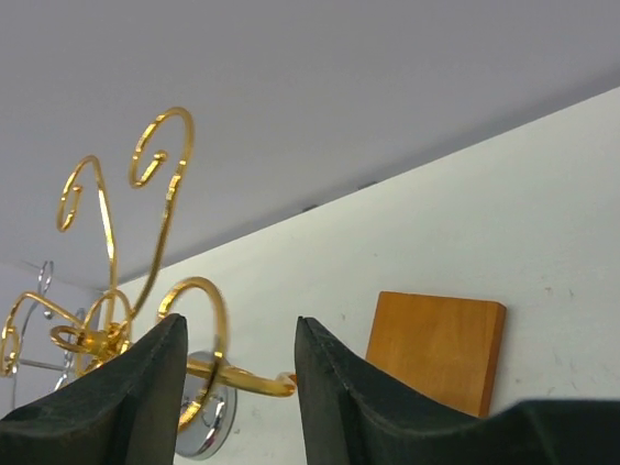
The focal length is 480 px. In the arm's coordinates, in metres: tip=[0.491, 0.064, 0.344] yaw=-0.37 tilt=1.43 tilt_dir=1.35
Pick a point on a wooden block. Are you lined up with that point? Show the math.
Wooden block: at (435, 338)
Going straight down, the gripper lands at: (569, 432)
Gap right in the image: about -0.079 m
Gap up in the image: about 0.088 m
Image right, in the arm's axes = (cos(yaw), sin(yaw)) = (cos(-0.37), sin(-0.37)) = (0.932, -0.362)
Image up, in the arm's axes = (-sin(yaw), cos(yaw)) = (0.362, 0.932)
Move = gap right * image right + gap up * image up = -0.079 * (0.932, -0.362) + 0.088 * (0.362, 0.932) = (-0.042, 0.111) m
Target = tip + move = (0.491, 0.064) + (-0.042, 0.111) = (0.449, 0.175) m
Length of the move = sqrt((-0.042)^2 + 0.111^2) = 0.119 m
Lined up (within 0.02 m)? 0.119 >= 0.02, so no
